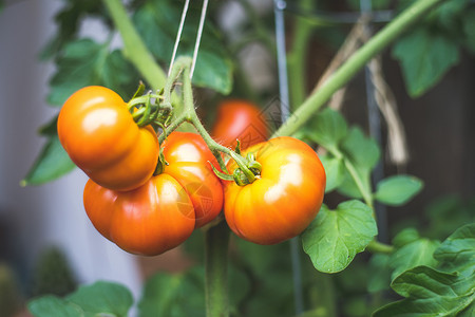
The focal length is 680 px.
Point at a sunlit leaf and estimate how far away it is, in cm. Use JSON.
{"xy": [339, 236], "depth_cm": 46.2}
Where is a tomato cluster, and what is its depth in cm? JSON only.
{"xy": [185, 175], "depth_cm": 42.8}
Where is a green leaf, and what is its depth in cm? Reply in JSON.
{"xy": [91, 71], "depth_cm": 65.3}
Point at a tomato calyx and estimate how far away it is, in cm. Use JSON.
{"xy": [243, 169], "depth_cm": 41.9}
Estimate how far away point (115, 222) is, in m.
0.425
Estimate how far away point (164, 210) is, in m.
0.419
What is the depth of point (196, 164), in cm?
43.3
